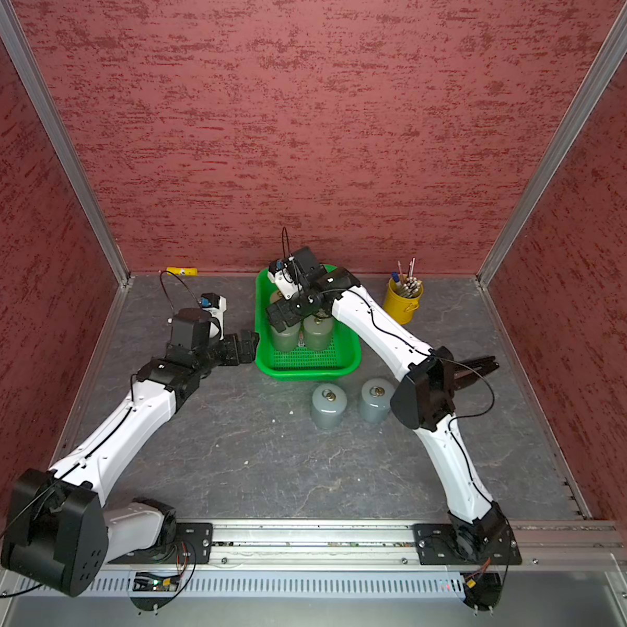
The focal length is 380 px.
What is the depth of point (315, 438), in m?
0.90
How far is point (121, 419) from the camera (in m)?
0.50
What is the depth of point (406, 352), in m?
0.60
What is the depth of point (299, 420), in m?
0.92
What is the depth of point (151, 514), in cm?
62.7
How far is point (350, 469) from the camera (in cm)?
85.4
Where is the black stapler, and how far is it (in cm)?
(479, 366), 99.8 cm
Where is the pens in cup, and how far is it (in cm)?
(408, 286), 97.7 cm
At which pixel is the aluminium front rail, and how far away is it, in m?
(268, 542), 0.768 m
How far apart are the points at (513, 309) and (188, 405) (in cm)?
96.9
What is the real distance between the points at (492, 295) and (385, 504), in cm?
79.6
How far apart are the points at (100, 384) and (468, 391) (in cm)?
95.8
